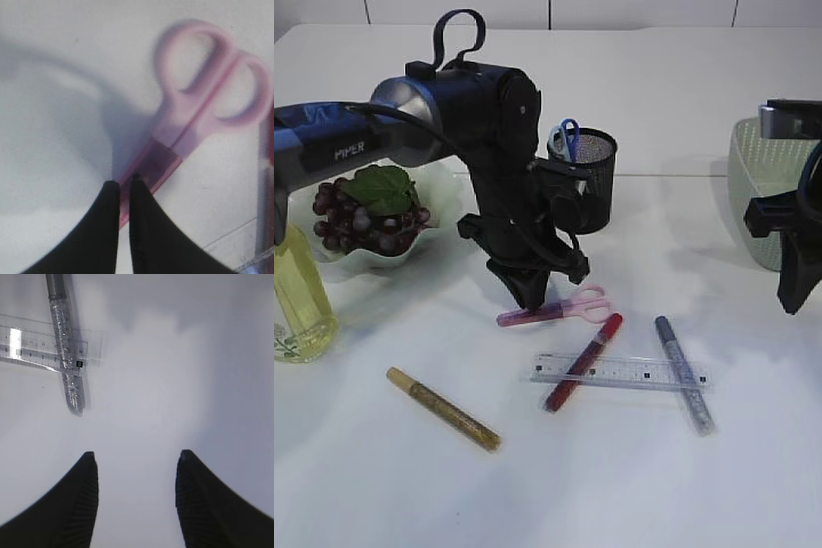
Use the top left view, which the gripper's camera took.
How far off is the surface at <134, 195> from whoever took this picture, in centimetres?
It's roughly 10.4 centimetres from the lens.
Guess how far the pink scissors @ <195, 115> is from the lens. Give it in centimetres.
Depth: 13.1 centimetres.
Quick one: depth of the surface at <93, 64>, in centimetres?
It's roughly 11.7 centimetres from the lens.
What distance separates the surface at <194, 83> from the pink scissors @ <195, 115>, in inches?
Roughly 0.6 inches in a straight line.
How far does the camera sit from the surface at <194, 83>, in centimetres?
Approximately 12.6 centimetres.
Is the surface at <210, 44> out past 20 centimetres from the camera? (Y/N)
N
